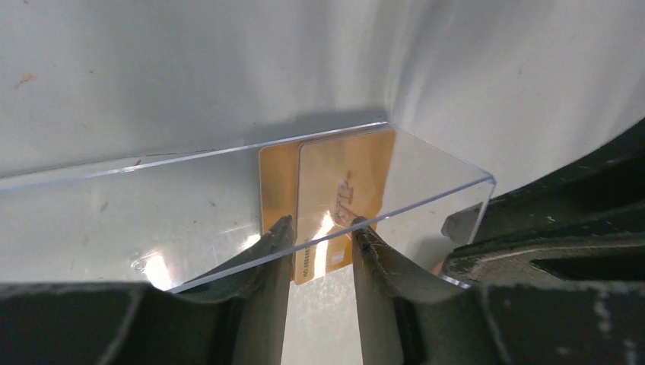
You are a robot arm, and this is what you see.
Of point [569, 293] and point [478, 114], which is a longer way from the camera?
=> point [478, 114]
What's the as-the-crow-flies distance from point [182, 115] to point [397, 119], in millimetres? Roughly is fine.
=> 105 mm
Tell me the distance between the camera and point [21, 83]. (in millimetres) Roughly is fine.
=> 89 mm
Depth of point [397, 119] from the viewer, in millimetres? Roughly is fine.
=> 172 mm
Say how far point [465, 130] is from point [396, 21]. (in millimetres) Roughly is fine.
=> 97 mm
Based on this photo, what's the distance between point [478, 114] and point [21, 83], in millimetres? Roughly is fine.
=> 217 mm
